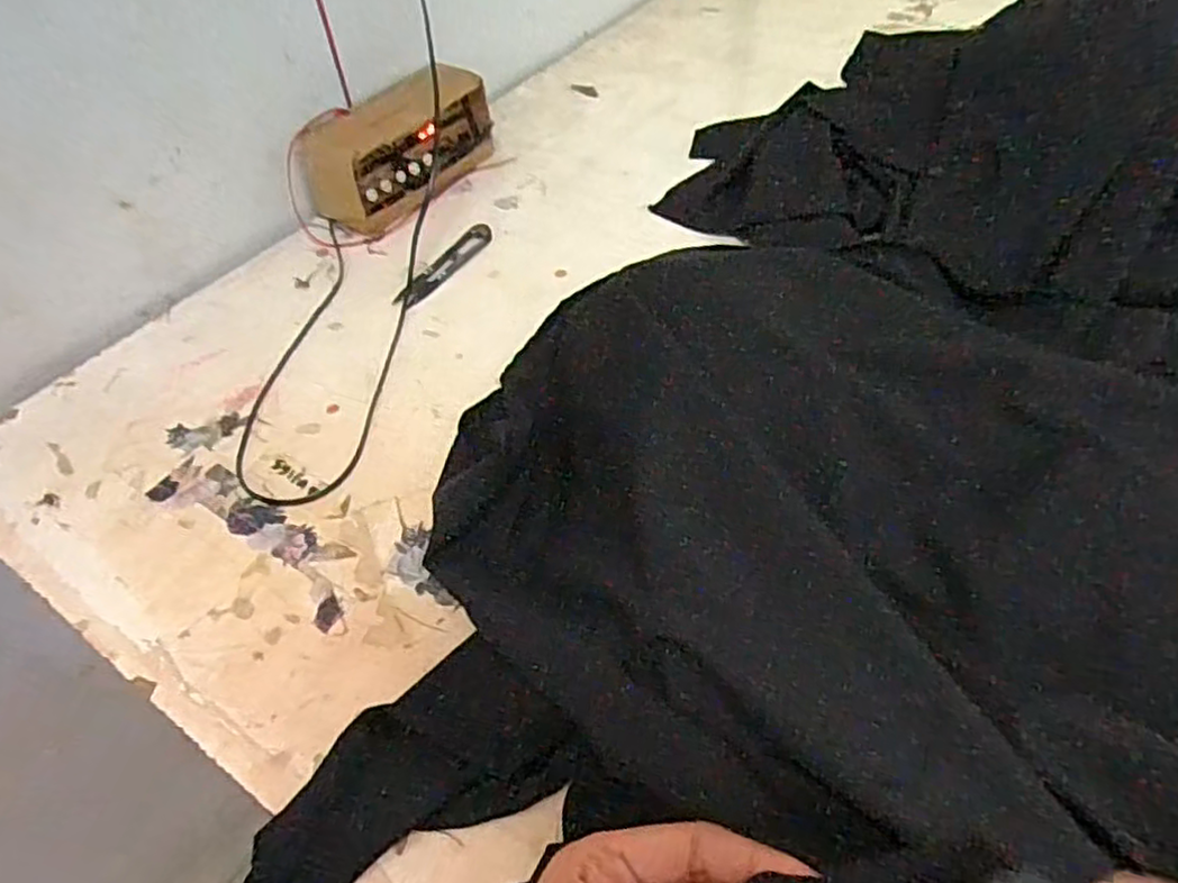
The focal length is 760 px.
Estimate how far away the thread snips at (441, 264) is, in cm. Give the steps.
Opposite edges: (399, 302), (488, 225)
Physical size ≈ 10.1 cm
Apparent size = sqrt((488 - 399)^2 + (302 - 225)^2) = 118 px
Distance = focal length * physical size / apparent size = 760 * 10.1 / 118 = 65.1 cm
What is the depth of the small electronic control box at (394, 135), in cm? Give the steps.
Opposite edges: (309, 200), (489, 108)
Physical size ≈ 19.1 cm
Apparent size = sqrt((489 - 309)^2 + (200 - 108)^2) = 202 px
Distance = focal length * physical size / apparent size = 760 * 19.1 / 202 = 71.9 cm
